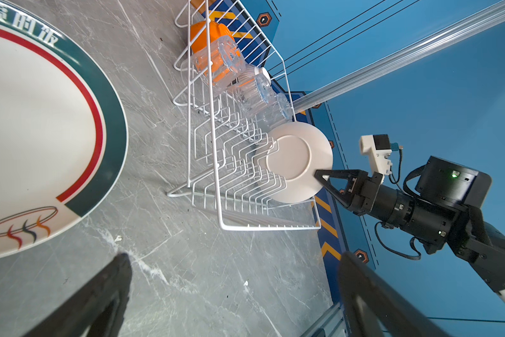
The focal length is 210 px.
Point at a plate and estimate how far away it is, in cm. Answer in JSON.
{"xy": [33, 130], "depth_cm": 20.0}
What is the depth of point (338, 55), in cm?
79.0
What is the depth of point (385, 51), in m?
0.794
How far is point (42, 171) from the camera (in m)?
0.193
